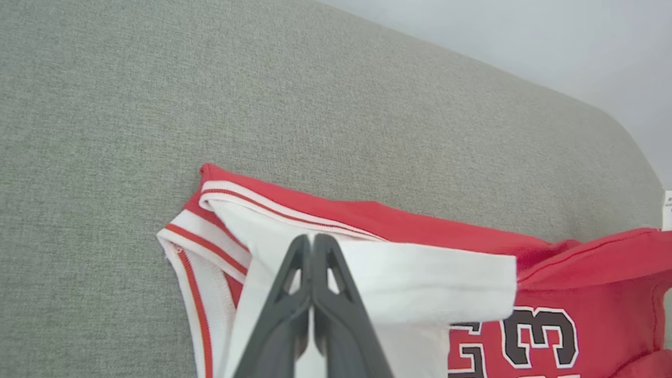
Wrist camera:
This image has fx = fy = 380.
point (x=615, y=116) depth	0.831 m.
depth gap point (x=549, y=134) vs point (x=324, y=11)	0.080 m.
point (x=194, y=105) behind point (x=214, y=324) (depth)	0.053 m.
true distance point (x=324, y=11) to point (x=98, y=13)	0.198 m.
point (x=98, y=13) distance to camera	0.220 m.
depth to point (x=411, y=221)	0.245 m.
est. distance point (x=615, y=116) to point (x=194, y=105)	0.923 m.
